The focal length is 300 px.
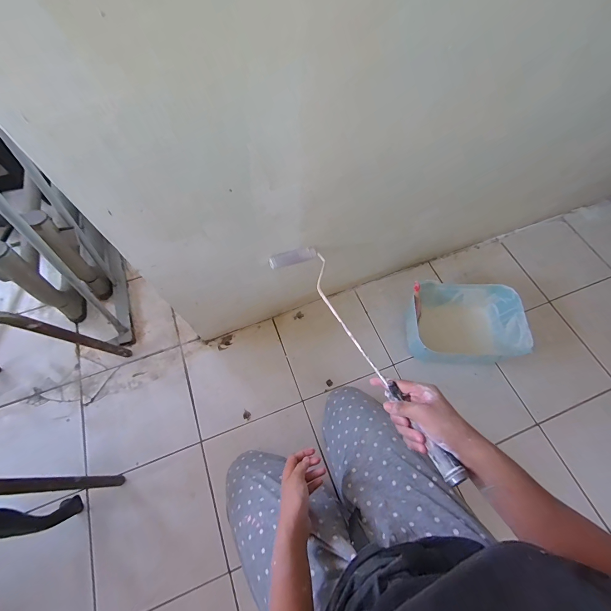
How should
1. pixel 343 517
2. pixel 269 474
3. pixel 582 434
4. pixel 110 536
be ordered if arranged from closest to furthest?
1. pixel 343 517
2. pixel 269 474
3. pixel 110 536
4. pixel 582 434

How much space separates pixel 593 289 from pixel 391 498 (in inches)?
45.27

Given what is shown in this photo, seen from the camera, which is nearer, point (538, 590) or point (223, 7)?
point (538, 590)

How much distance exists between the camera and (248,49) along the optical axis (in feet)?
1.134

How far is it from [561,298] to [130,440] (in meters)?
1.519

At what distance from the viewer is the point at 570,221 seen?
3.984 ft

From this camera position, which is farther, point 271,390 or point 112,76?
point 271,390

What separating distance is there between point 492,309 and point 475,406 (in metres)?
0.316

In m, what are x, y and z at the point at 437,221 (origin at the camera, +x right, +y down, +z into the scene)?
(0.491, -0.311, 1.100)

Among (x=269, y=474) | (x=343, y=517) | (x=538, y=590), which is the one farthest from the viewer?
(x=269, y=474)

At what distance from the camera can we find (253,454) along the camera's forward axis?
0.733 metres

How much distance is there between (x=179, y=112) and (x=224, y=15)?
11.4cm

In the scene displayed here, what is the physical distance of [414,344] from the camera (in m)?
0.949

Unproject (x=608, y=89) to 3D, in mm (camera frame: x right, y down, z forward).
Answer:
(832, -594, 814)

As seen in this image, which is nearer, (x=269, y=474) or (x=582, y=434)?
(x=269, y=474)

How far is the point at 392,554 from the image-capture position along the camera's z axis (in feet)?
1.267

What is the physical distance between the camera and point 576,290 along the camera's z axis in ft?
3.618

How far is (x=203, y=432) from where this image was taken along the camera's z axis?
2.773ft

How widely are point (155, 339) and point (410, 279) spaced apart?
89.9cm

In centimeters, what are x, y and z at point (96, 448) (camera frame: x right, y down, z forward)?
(-58.7, 40.0, 83.1)

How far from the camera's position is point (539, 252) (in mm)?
1155

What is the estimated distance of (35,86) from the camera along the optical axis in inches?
11.88

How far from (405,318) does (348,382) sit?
0.981ft
